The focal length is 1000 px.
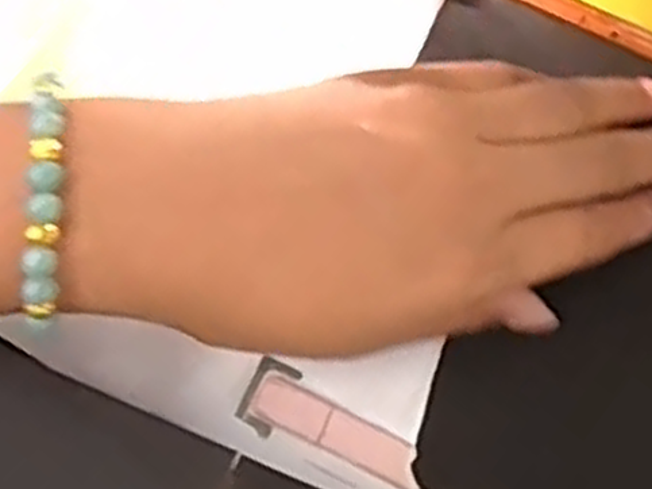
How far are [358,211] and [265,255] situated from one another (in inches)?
1.02

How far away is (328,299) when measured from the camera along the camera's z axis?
257 millimetres

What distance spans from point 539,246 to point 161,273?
0.324 ft

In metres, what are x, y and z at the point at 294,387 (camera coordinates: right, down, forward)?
(-0.008, 0.041, 0.300)

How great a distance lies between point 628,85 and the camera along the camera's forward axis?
293 mm

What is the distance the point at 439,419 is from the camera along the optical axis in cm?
29.6

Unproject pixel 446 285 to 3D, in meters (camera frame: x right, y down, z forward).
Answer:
(0.032, 0.010, 0.257)

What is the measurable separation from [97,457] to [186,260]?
0.06 meters

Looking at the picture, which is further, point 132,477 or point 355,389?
point 355,389

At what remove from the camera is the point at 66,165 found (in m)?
0.24

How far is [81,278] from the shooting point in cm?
24.3

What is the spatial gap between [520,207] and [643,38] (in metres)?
0.09

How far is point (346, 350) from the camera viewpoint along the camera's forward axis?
26.8cm

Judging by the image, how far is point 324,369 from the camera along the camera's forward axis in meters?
0.30

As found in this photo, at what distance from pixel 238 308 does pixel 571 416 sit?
0.350ft

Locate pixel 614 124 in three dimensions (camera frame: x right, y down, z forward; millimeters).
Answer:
(84, -34, 281)

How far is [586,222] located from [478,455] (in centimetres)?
7.5

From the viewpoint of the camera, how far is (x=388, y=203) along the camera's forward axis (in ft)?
0.83

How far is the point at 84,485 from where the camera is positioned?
268 millimetres
